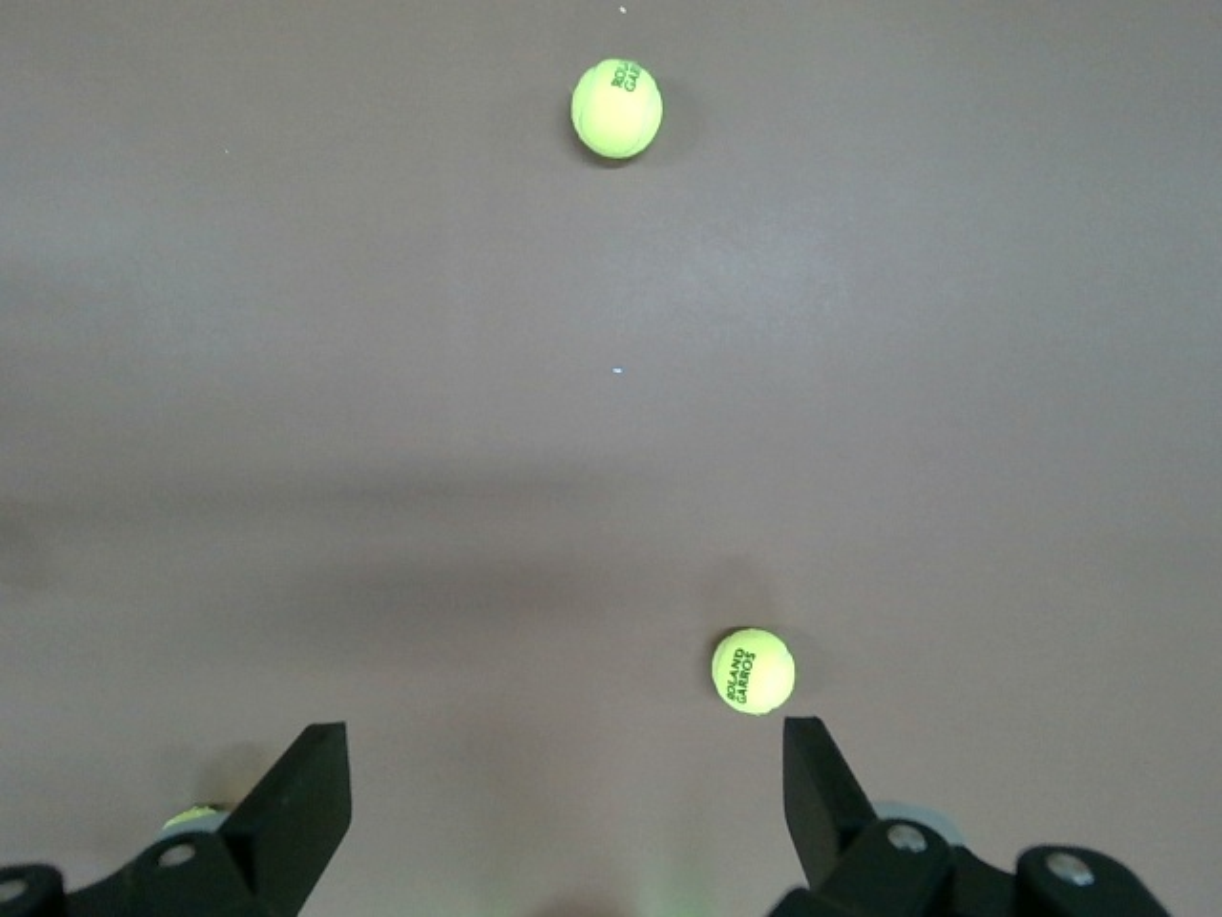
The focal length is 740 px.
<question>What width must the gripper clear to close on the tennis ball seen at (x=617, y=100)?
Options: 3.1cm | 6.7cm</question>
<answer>6.7cm</answer>
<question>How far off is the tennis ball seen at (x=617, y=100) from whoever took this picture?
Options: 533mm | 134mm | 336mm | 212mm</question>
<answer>533mm</answer>
